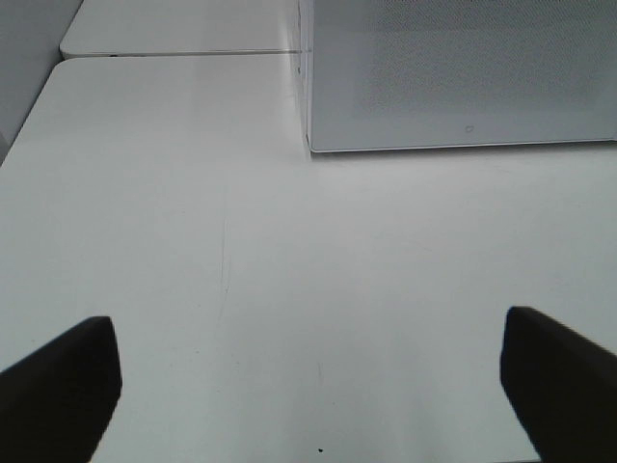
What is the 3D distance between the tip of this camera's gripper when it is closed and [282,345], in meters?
0.284

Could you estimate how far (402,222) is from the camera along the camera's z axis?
483 mm

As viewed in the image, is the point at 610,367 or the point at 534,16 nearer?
the point at 610,367

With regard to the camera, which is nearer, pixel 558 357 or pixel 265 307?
pixel 558 357

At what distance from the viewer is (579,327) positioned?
405 millimetres

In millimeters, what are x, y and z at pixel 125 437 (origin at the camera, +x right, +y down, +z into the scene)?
(-130, 163, 346)

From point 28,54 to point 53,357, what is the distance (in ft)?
2.121

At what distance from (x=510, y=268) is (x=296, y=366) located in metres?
0.219

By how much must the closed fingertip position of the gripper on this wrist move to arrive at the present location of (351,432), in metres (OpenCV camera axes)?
(0.032, 0.129, 0.227)

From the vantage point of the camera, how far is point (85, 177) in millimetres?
524

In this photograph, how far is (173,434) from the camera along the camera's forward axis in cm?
34.7

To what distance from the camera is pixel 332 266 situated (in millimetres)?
446

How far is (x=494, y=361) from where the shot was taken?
385 mm

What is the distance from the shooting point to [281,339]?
1.302ft

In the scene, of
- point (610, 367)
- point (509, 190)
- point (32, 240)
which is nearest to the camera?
point (610, 367)

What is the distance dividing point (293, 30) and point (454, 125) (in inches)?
13.40

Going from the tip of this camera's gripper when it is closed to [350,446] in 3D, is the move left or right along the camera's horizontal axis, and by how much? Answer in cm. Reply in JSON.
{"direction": "right", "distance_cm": 3.1}

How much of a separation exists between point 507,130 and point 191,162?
35.4 cm

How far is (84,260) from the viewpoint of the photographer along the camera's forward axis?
450mm

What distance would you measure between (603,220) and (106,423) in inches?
20.08

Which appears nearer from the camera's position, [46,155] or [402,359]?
[402,359]

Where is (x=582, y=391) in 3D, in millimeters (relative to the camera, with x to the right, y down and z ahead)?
(52, 34, 90)

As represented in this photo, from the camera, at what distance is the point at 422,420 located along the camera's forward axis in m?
0.354

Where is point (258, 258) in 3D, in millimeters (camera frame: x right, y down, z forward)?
(-46, 45, 452)

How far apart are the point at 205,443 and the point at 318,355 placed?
0.344 ft

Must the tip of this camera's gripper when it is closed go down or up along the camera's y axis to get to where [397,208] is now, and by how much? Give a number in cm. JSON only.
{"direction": "up", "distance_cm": 3.3}

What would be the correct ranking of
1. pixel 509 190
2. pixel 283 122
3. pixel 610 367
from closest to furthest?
1. pixel 610 367
2. pixel 509 190
3. pixel 283 122
